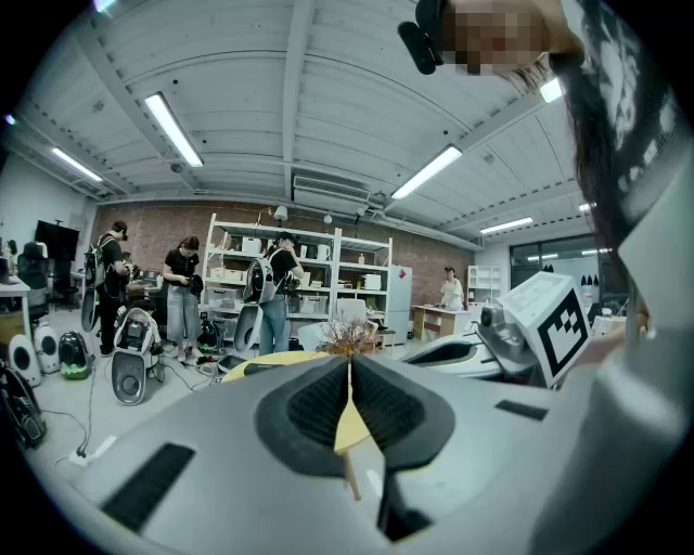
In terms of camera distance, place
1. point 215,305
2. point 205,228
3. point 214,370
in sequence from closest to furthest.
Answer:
1. point 214,370
2. point 215,305
3. point 205,228

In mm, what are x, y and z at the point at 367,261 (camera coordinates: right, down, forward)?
(377, -261, 3279)

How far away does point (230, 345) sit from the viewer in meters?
2.001

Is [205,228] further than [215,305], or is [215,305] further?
[205,228]

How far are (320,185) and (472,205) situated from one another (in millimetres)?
2935

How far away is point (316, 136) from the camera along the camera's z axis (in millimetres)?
1624

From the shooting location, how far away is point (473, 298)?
12.824 feet

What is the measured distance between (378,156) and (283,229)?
1.687 m

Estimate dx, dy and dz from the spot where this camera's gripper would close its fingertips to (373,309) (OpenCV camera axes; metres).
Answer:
(0.441, 0.571, 2.754)

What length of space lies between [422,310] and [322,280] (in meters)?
2.147

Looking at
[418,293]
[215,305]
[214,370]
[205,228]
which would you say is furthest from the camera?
[418,293]

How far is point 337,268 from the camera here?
246.6 cm

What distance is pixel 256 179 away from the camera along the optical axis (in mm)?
2460

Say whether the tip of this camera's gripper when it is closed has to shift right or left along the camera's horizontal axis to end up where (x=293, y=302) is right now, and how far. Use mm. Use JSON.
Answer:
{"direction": "left", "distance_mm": 831}

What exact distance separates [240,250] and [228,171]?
145.1 cm

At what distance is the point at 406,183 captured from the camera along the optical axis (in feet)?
6.349

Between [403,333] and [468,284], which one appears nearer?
[403,333]

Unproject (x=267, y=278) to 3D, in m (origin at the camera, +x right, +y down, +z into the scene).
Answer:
(-0.725, 0.031, 1.373)

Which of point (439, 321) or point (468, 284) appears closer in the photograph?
point (439, 321)

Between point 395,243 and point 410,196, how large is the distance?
1.066 meters

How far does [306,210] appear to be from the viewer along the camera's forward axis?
9.831 feet

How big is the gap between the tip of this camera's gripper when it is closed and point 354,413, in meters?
0.432

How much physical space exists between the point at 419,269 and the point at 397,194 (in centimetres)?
207.2

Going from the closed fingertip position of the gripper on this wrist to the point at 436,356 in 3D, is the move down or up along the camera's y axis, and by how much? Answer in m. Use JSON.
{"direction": "down", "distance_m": 0.046}

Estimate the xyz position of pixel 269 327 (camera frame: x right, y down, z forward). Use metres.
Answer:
(-0.794, 0.537, 1.508)

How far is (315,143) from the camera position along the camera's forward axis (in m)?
1.755

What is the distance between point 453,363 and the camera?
122 millimetres
